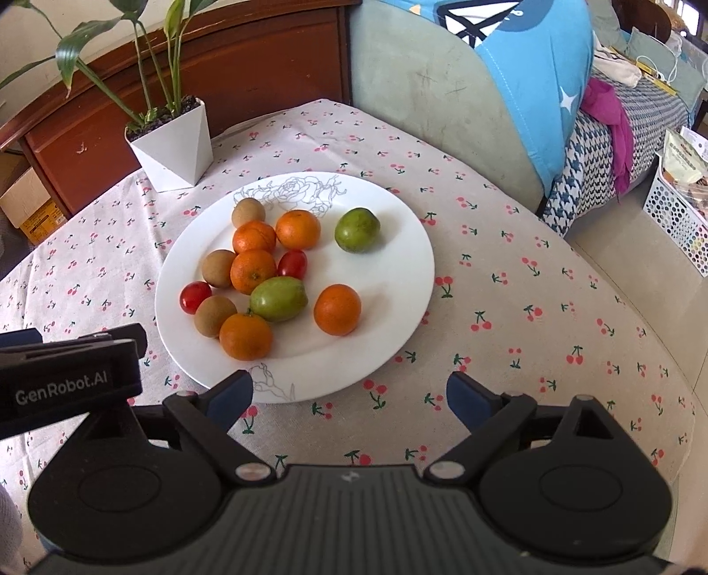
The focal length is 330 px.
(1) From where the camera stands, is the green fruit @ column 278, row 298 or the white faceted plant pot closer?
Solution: The green fruit
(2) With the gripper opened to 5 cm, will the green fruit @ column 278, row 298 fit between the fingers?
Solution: Yes
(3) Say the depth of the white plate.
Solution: About 18.7 cm
